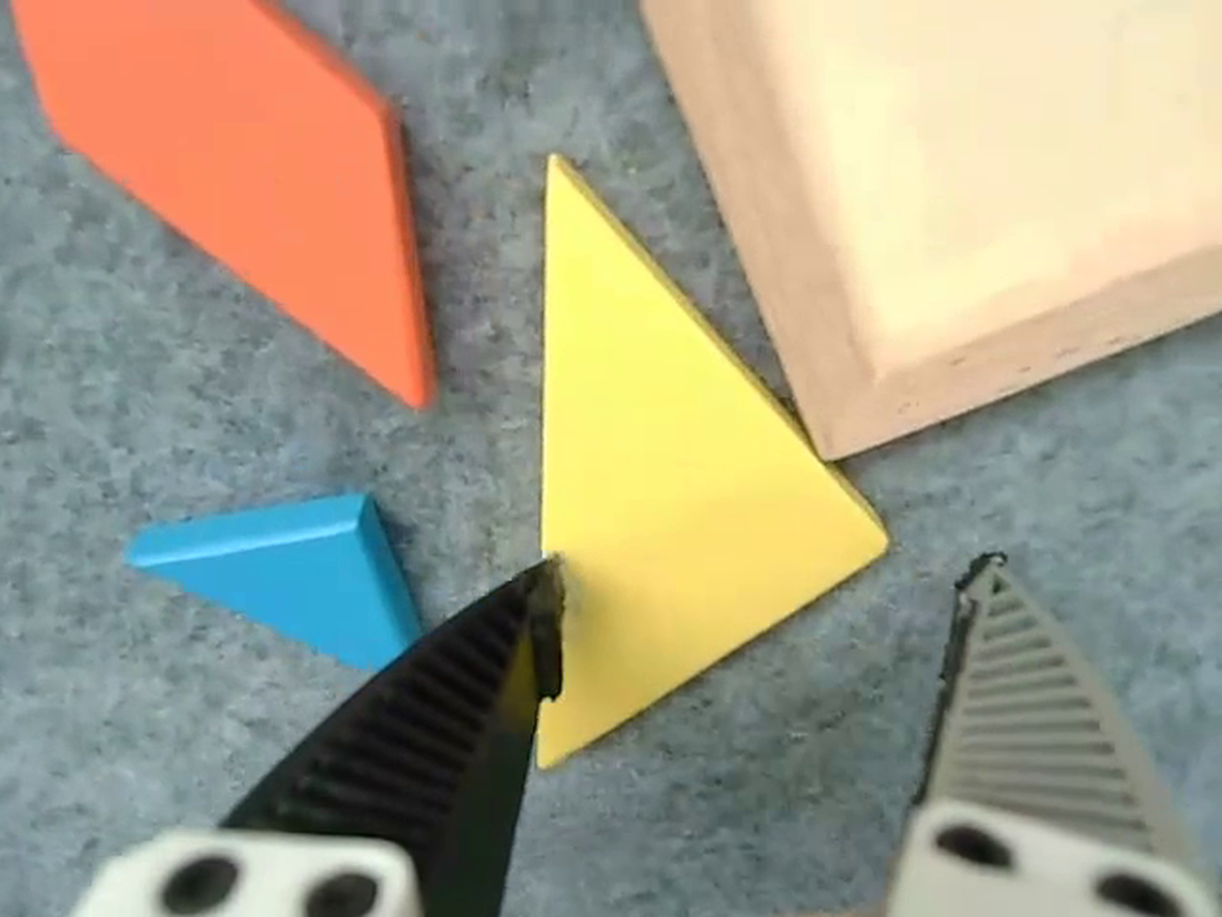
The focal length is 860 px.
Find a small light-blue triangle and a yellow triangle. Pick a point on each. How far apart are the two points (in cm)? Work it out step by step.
Small light-blue triangle: pixel (287, 568), depth ~ 11.9 cm
Yellow triangle: pixel (669, 497), depth ~ 11.8 cm
Gap across the image ~ 5.4 cm
Depth gap = 11.9 - 11.8 = 0.1 cm
Distance = sqrt(gap across the image**2 + depth gap**2) = sqrt(5.4**2 + 0.1**2) = 5.4 cm
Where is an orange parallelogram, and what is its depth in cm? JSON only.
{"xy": [239, 163], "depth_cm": 9.1}
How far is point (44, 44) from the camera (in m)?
0.086
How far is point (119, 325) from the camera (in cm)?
11.1
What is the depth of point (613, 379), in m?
0.110
